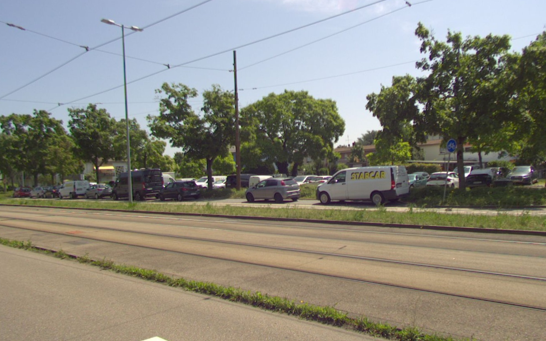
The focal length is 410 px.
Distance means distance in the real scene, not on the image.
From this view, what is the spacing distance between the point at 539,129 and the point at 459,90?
24.9ft

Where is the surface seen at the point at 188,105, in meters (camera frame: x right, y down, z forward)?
(-7.13, -5.35, 35.17)

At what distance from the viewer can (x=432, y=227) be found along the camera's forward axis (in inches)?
401

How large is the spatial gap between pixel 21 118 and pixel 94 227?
57.1 metres

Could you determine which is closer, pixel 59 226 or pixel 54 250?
pixel 54 250

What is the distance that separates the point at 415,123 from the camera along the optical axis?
2359 cm

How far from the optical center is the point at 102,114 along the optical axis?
4650 centimetres

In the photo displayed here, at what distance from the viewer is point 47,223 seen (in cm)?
1591

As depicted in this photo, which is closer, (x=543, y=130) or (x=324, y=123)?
(x=543, y=130)

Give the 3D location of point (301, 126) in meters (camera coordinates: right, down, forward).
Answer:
(3.93, -5.90, 56.80)

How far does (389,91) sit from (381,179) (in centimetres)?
434

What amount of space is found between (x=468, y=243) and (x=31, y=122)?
63.4 meters

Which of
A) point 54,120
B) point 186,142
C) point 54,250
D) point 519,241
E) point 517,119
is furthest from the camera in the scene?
point 54,120

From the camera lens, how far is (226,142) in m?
35.4

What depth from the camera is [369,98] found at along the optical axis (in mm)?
24362

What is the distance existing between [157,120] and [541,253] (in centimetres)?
2879

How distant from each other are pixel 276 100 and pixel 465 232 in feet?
163

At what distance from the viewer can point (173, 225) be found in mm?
13339

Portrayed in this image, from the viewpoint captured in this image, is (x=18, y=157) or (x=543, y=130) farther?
(x=18, y=157)

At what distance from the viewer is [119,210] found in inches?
826

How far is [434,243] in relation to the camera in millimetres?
8078

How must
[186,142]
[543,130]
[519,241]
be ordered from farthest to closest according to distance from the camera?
1. [186,142]
2. [543,130]
3. [519,241]

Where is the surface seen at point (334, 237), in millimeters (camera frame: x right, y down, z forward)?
(1402, 1479, 9297)
